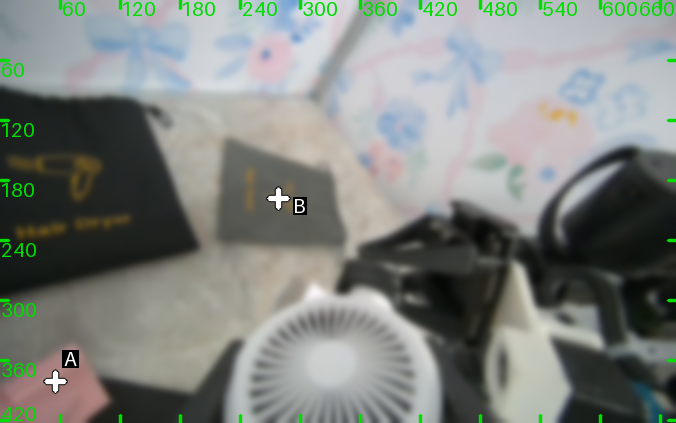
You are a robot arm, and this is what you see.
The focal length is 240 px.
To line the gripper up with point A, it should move 8.2 in to the left and 3.7 in down.
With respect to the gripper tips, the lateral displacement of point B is 4.3 in to the left.
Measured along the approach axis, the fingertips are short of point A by 1.7 in.
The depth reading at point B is 18.6 in.
